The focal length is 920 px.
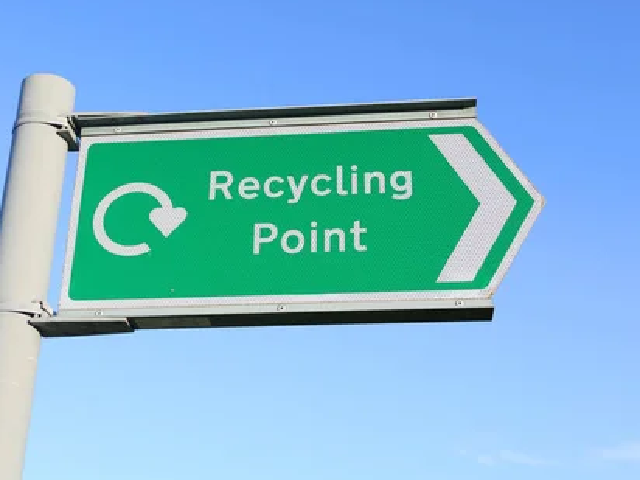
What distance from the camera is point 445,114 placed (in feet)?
10.0

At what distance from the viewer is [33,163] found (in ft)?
9.94

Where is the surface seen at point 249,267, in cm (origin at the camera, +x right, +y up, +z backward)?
(-22, -9, -286)

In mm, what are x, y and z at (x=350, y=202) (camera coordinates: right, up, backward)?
(96, 118, -2924)

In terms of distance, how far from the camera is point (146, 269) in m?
2.92

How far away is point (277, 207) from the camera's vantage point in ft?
9.64

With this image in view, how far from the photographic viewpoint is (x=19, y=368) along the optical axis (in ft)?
8.94

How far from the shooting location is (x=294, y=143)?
307 centimetres

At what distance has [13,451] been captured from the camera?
8.58ft

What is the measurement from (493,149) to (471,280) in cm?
47

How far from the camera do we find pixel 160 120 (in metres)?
3.19

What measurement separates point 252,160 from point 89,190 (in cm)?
56

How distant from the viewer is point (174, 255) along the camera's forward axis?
9.59 ft

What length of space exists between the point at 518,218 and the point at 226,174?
944 mm

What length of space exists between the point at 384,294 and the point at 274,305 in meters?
0.33

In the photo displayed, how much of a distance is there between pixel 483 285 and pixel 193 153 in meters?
1.07

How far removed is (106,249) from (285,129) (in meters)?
0.72

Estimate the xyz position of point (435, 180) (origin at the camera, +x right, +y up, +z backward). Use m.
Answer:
(0.36, 0.19, -2.93)
